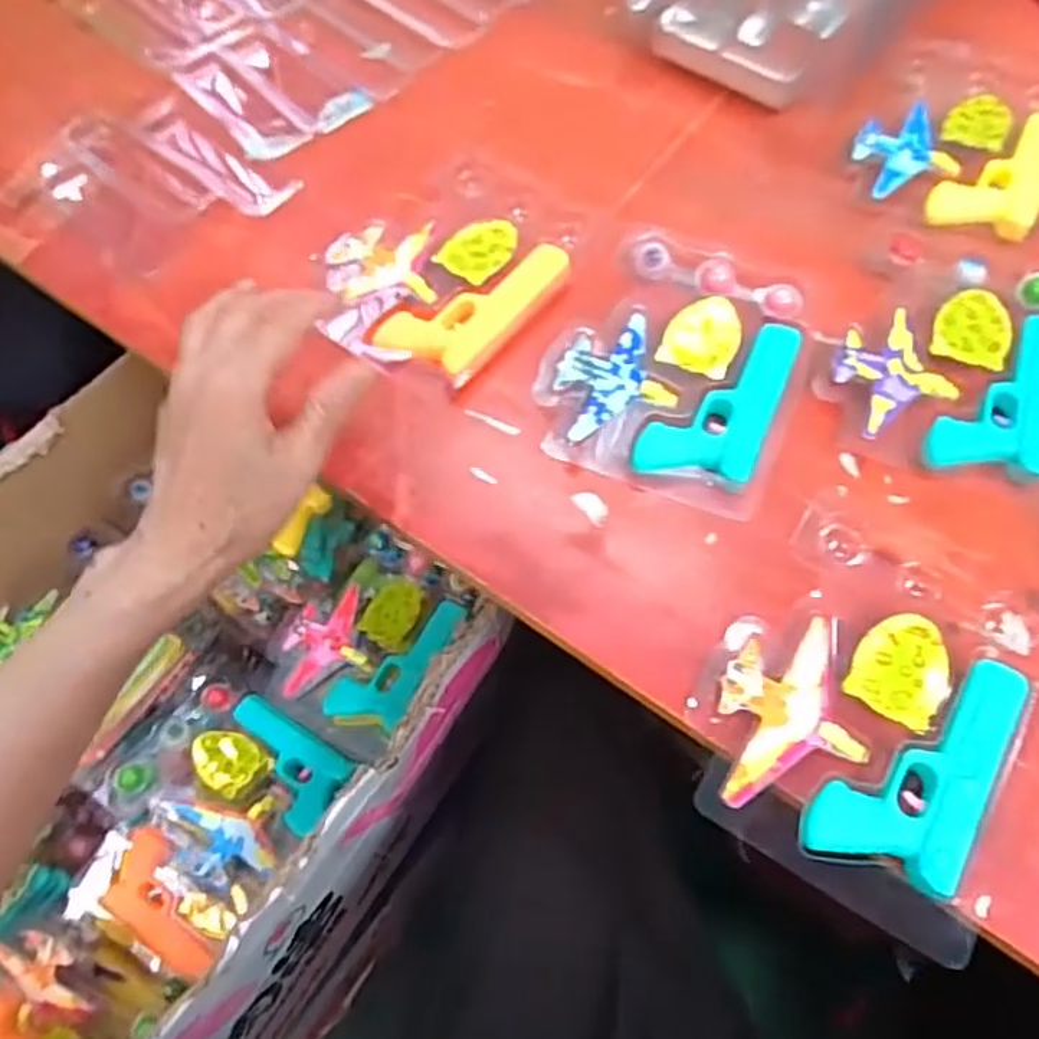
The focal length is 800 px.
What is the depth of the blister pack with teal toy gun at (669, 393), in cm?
45.0
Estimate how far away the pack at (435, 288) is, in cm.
48.4
